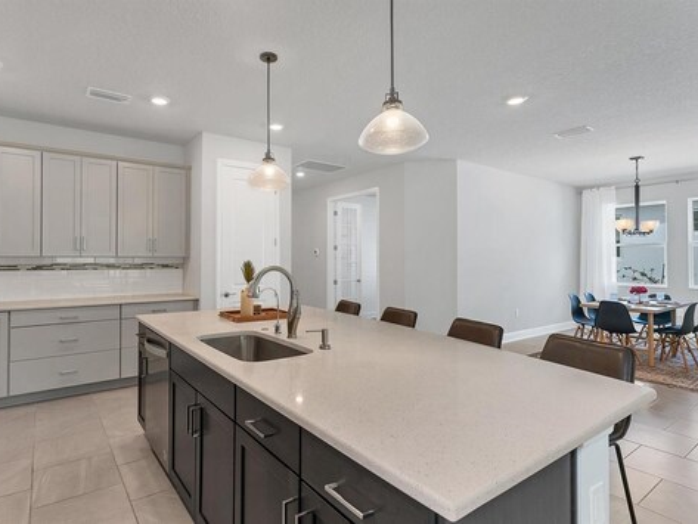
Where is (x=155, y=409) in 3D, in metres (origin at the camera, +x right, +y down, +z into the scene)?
(-1.20, 0.91, 2.36)

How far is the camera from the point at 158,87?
9.84 ft

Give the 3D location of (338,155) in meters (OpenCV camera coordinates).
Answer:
(-0.16, -1.39, 5.23)

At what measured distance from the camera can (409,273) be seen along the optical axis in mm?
5555

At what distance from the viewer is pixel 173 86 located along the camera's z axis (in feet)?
9.79

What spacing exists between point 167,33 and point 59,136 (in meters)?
2.31

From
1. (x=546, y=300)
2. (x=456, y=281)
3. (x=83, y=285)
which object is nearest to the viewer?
(x=83, y=285)

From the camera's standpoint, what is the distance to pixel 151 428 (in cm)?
245

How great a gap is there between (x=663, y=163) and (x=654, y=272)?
2.18 meters

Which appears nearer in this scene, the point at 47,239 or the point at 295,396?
the point at 295,396

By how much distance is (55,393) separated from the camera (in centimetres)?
342

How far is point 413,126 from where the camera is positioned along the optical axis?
6.17 feet

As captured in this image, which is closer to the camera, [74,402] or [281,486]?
[281,486]

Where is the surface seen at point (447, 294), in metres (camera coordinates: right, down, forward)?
(1.32, 0.44, 5.64)

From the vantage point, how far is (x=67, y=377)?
3.39 m

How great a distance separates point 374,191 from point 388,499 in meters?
5.49

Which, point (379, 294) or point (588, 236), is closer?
point (379, 294)

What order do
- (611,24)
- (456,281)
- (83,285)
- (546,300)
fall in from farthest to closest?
(546,300), (456,281), (83,285), (611,24)

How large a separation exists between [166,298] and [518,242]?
5333 millimetres

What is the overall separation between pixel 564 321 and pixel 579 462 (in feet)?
24.0

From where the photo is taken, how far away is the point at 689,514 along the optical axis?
2.25 metres

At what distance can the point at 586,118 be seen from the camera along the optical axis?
407 cm

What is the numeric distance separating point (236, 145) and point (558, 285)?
6098 millimetres
